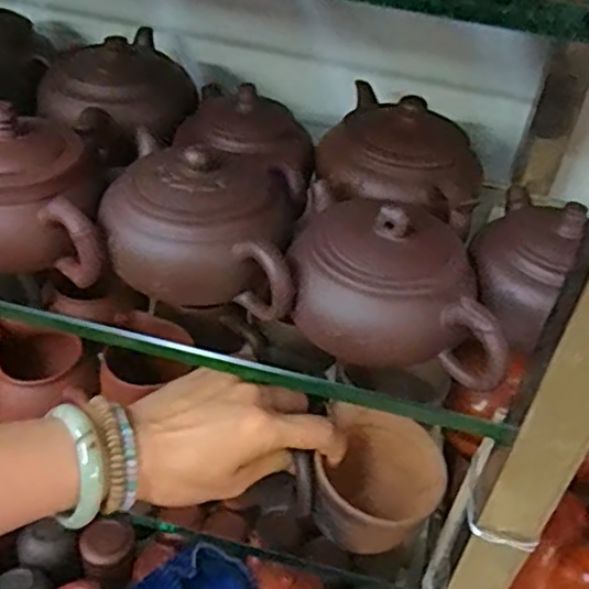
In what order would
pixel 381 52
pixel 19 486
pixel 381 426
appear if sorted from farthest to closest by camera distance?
pixel 381 52, pixel 381 426, pixel 19 486

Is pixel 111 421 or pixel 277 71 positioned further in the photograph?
pixel 277 71

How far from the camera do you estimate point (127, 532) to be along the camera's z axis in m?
0.78

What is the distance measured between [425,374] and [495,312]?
0.12 metres

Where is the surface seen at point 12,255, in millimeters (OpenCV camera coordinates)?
(-152, -21, 376)

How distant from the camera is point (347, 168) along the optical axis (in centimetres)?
43.1

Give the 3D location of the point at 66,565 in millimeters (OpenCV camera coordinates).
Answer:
(-246, 292, 751)

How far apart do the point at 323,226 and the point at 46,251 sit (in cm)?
15.0

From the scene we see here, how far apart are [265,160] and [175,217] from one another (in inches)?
3.91

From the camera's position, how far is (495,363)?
317 mm

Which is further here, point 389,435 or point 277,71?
point 277,71

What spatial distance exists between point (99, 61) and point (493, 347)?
334mm

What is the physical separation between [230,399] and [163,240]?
114 mm

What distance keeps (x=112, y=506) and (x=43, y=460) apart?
0.164ft

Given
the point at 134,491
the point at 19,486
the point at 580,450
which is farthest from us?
the point at 134,491

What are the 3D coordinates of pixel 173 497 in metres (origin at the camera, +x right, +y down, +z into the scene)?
(-0.068, 0.114, 0.389)

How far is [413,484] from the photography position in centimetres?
45.8

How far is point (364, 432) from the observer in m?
0.46

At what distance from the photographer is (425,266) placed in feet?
1.12

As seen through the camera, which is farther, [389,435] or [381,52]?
[381,52]

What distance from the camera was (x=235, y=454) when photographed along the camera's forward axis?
15.54 inches

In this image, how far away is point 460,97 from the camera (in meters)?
0.55

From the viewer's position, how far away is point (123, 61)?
0.48m
